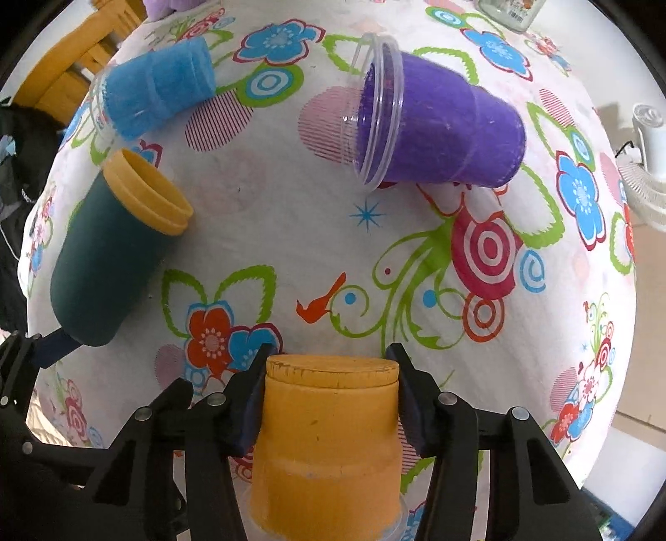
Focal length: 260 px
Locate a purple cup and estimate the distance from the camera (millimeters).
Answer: (437, 133), 78 mm
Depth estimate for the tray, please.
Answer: This photo doesn't show any tray.
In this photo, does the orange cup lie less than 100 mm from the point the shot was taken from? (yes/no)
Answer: yes
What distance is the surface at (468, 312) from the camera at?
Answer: 131 mm
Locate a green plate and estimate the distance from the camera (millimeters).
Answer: I can't find the green plate in this picture.
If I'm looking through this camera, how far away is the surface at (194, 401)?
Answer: 135 mm
